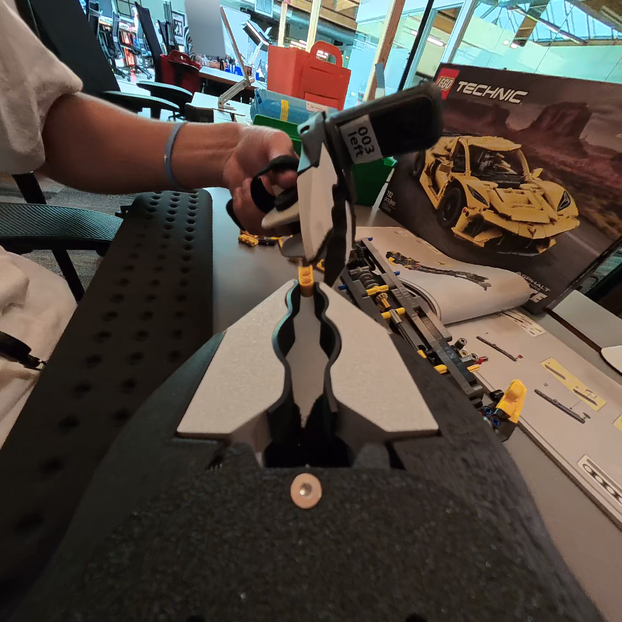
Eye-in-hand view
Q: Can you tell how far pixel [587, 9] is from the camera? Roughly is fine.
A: 3.28 metres
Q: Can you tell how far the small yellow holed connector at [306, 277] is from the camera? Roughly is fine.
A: 0.14 metres
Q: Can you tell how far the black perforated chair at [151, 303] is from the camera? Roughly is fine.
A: 0.22 metres
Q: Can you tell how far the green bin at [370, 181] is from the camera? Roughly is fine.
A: 0.57 metres
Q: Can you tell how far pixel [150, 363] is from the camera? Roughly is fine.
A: 0.18 metres
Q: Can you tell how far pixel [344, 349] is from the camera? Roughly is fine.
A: 0.09 metres
